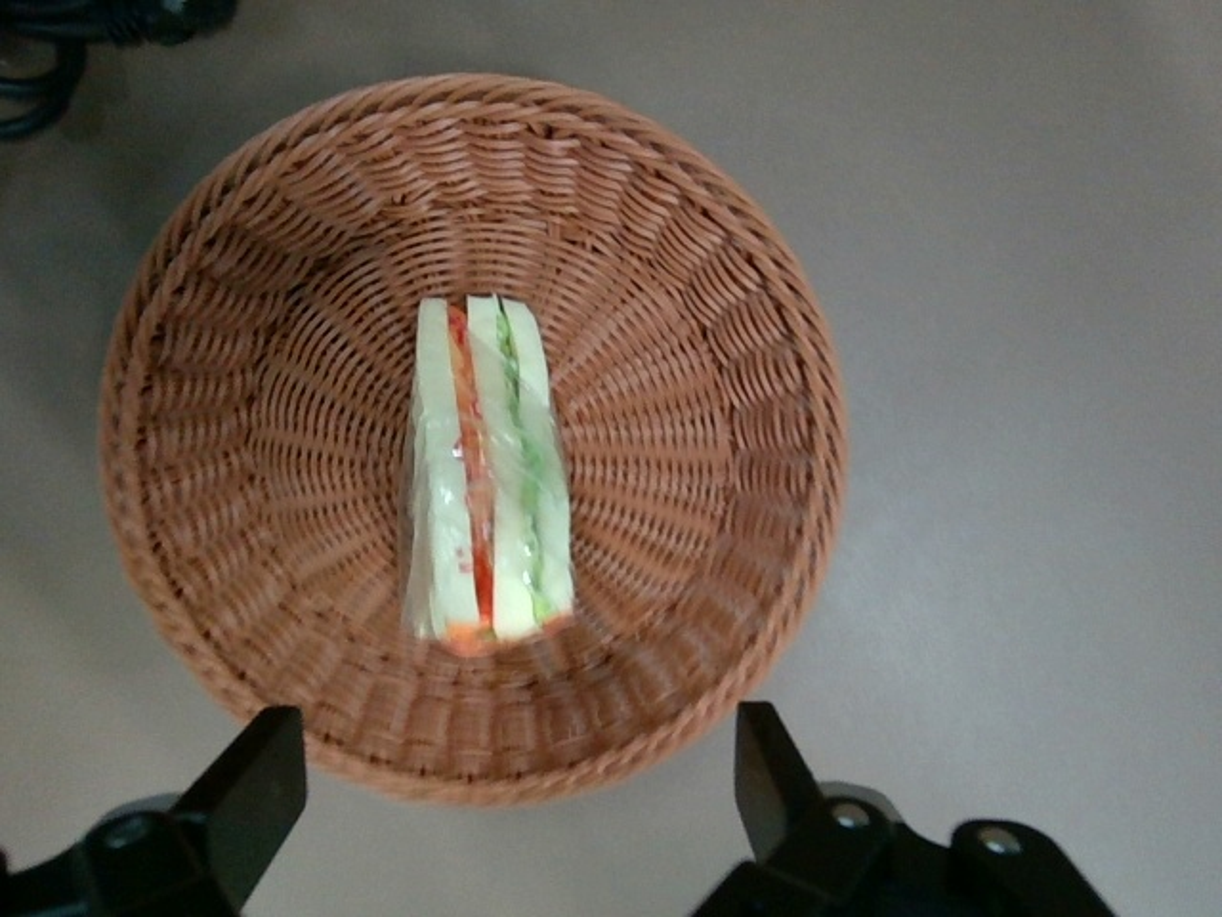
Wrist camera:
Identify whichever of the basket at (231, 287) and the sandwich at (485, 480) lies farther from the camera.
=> basket
